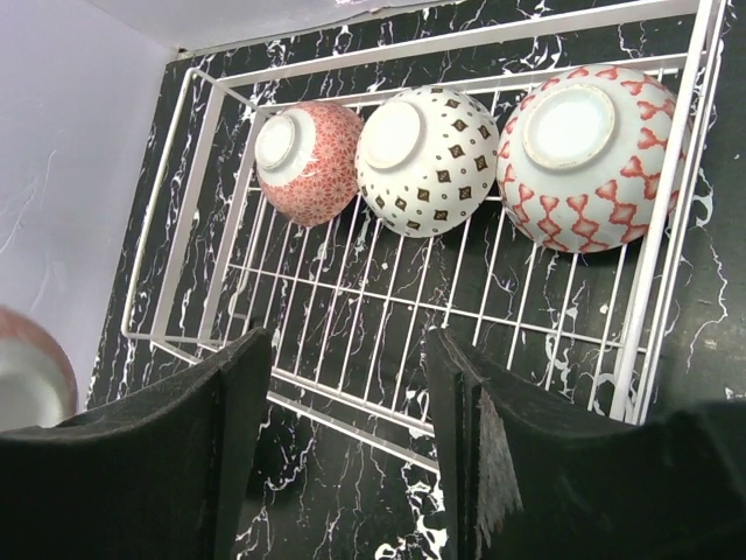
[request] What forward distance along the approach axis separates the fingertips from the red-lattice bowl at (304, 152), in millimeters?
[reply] 240
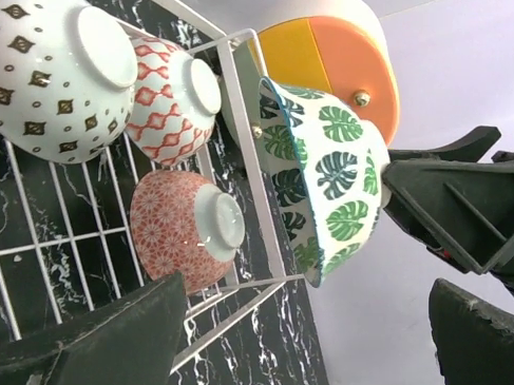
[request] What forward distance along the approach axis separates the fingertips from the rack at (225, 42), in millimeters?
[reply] 332
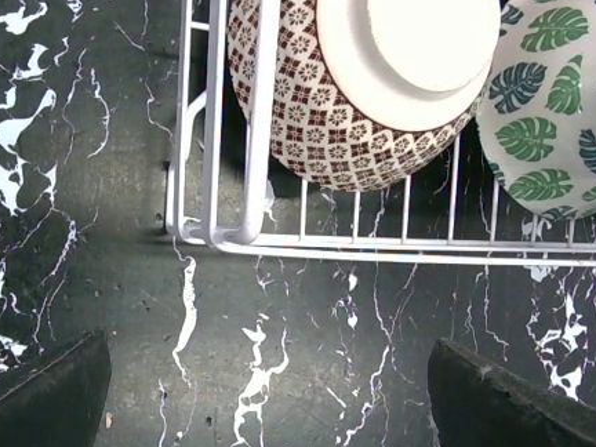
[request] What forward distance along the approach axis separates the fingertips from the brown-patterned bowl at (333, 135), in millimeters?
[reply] 90
